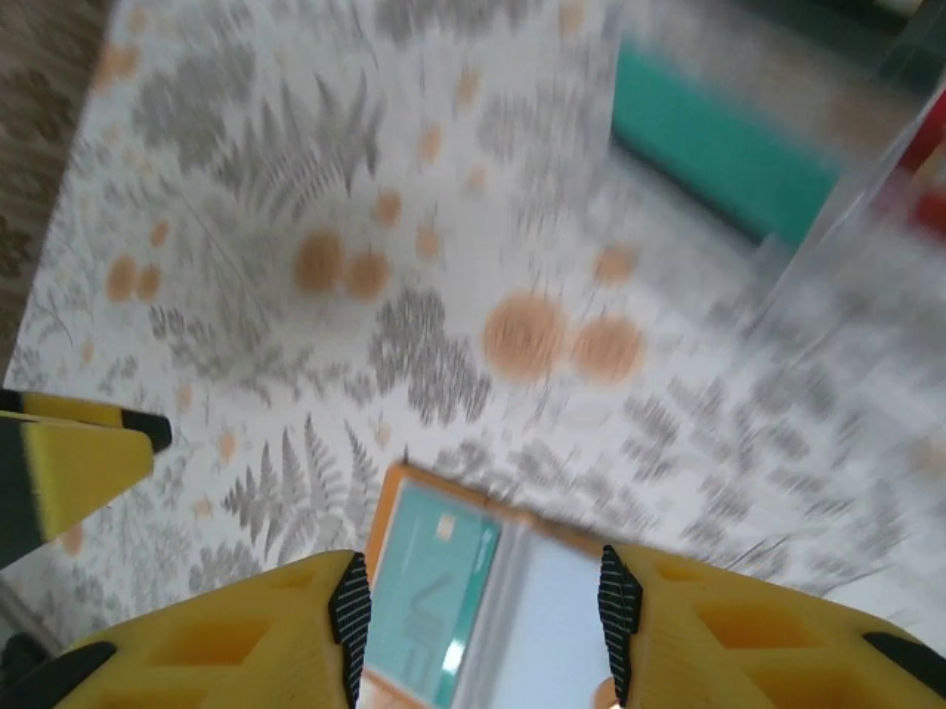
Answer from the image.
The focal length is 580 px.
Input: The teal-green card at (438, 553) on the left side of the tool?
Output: Yes.
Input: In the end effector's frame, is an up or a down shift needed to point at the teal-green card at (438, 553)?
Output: Down.
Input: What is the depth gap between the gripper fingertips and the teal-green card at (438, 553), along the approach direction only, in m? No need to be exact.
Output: 0.13 m.
